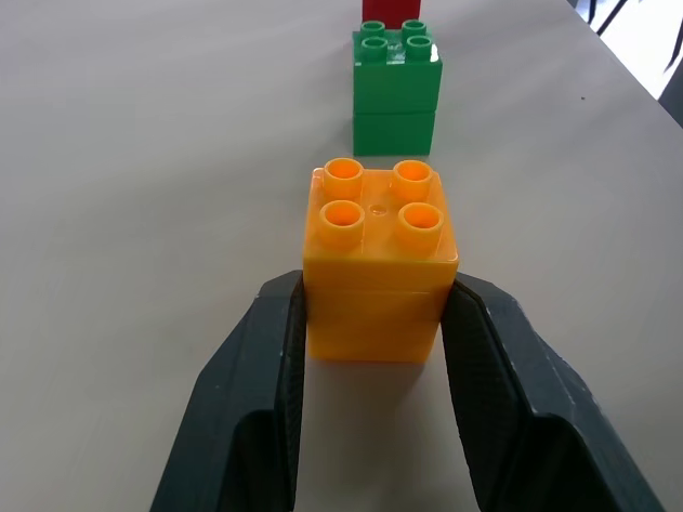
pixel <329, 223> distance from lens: 82 mm
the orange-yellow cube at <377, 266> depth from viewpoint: 85 mm
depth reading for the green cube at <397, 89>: 153 mm
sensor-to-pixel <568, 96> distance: 191 mm
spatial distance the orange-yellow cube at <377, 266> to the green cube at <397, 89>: 94 mm
